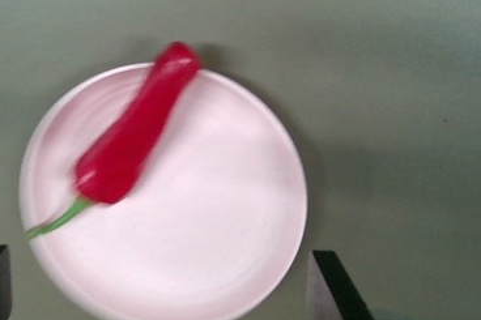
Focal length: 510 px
> Is the chili seen at (137, 128) positioned on the right or on the left of the plate seen at (213, 251), as seen in the image?
(A) right (B) left
B
> In the image, does the plate seen at (213, 251) appear up or down from the chili seen at (137, 128)?
(A) down (B) up
A
